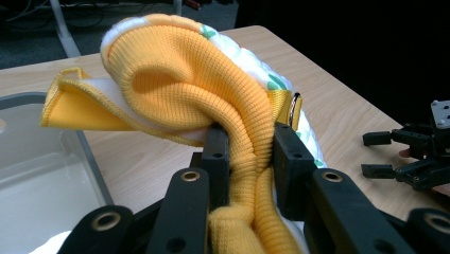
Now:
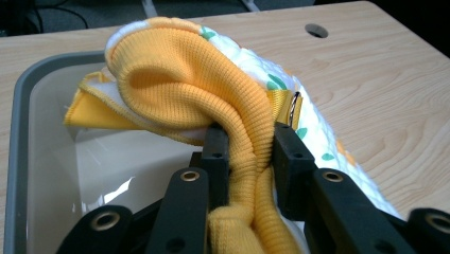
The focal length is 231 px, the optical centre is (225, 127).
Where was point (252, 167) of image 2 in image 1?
moved
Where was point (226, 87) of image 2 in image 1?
moved
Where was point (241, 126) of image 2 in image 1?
moved
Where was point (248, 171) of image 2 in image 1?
moved
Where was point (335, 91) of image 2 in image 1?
hidden
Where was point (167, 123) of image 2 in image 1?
moved
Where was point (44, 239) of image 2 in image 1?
out of view
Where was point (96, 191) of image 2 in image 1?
out of view
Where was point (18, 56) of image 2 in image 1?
out of view
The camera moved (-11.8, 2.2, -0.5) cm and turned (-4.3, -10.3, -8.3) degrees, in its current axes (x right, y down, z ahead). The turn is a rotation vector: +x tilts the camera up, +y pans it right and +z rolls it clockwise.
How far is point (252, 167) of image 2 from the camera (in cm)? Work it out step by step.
Same point in image 1: it moved, so can't triangulate
Depth ≈ 9.1 cm
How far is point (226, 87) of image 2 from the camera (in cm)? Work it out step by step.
Same point in image 1: it moved, so can't triangulate
Depth ≈ 9.2 cm
